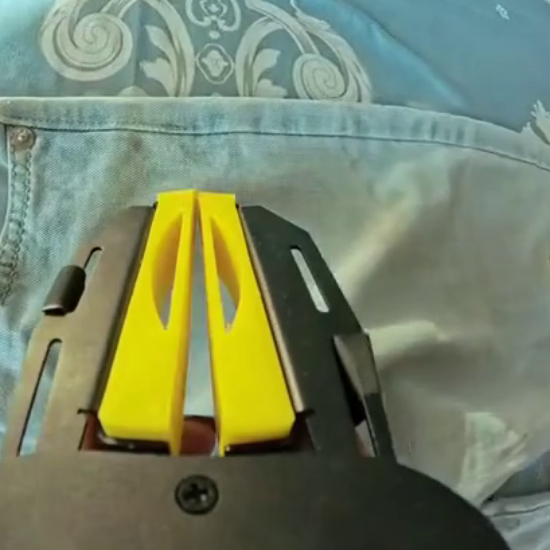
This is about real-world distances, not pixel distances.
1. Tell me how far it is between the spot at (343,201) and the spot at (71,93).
20.9 centimetres
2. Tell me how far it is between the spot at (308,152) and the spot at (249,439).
23.4 centimetres
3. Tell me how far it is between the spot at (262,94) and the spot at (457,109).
20.9 centimetres
